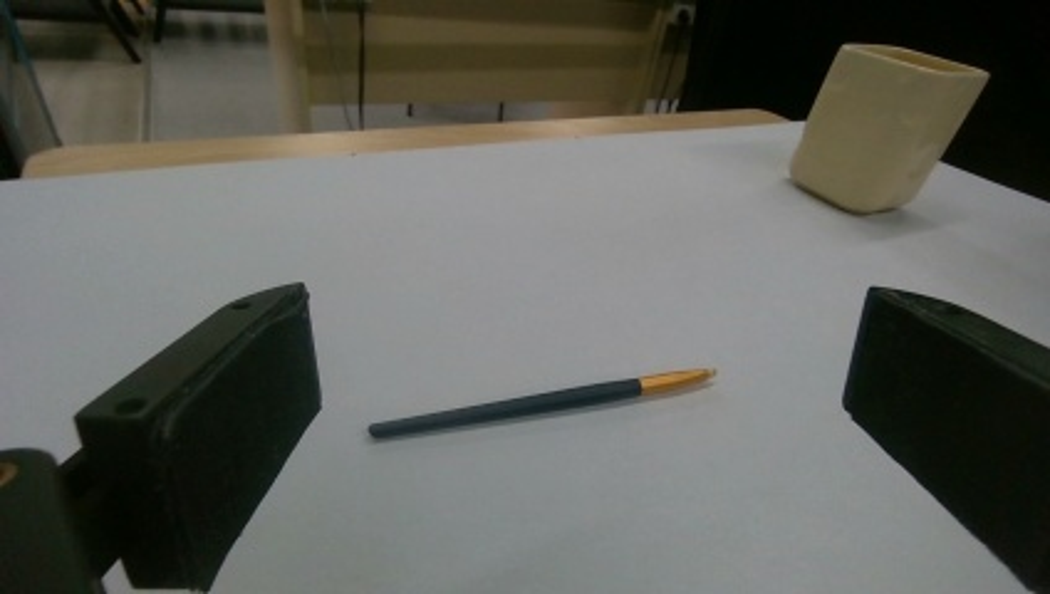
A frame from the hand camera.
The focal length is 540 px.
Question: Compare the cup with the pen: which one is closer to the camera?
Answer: pen

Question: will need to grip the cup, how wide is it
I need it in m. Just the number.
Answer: 0.102

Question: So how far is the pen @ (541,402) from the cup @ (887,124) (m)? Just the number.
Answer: 0.349

